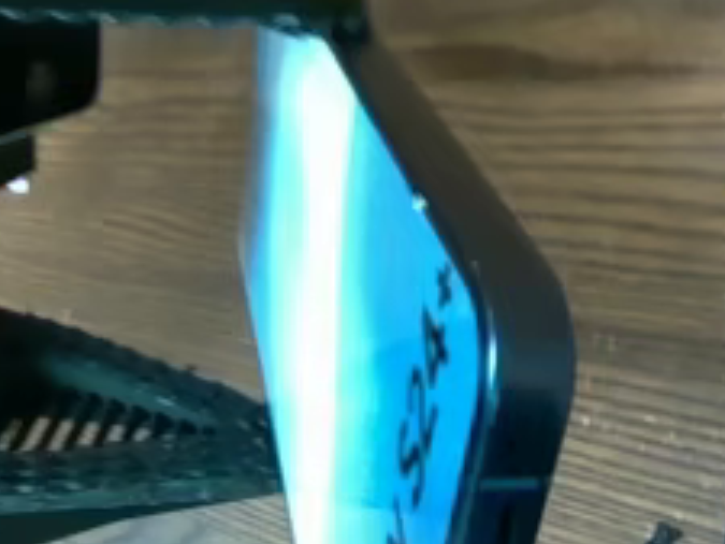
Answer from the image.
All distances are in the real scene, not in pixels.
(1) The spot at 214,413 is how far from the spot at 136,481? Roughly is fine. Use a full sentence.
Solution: Between the spot at 136,481 and the spot at 214,413, the distance is 0.02 m.
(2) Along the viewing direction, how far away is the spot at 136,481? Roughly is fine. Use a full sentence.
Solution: In camera coordinates, the spot at 136,481 has a depth of 0.17 m.
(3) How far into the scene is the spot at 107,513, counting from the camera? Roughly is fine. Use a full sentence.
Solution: Measured from the camera, the spot at 107,513 is 0.17 m away.
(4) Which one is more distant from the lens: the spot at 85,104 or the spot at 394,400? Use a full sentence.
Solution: Ranking the spot at 85,104 and the spot at 394,400 by depth, the farther comes out as the spot at 85,104.
